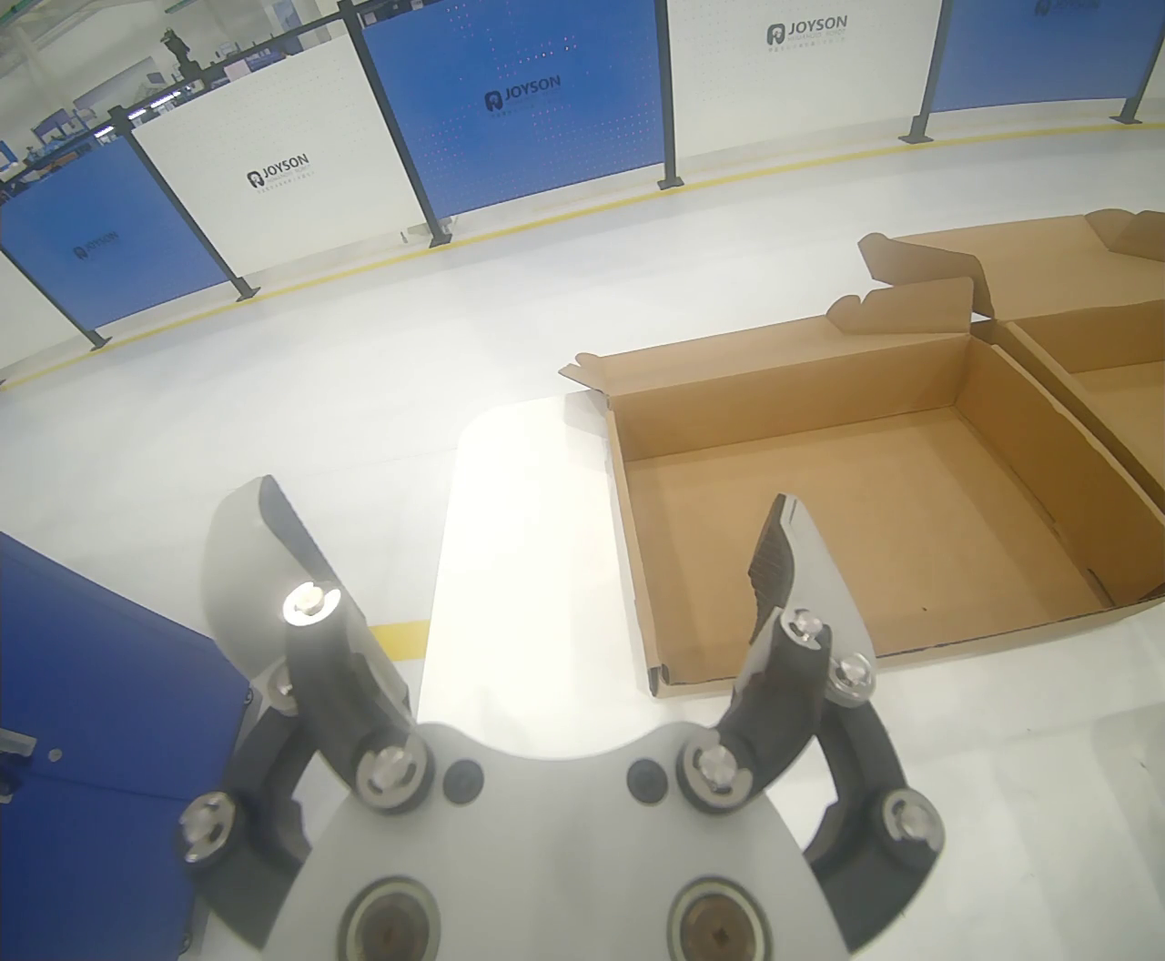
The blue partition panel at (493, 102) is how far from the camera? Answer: 226.3 centimeters
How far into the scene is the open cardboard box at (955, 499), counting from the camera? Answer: 32.2 centimeters
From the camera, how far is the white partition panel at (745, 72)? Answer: 217.7 centimeters
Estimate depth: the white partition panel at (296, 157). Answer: 240.9 centimeters
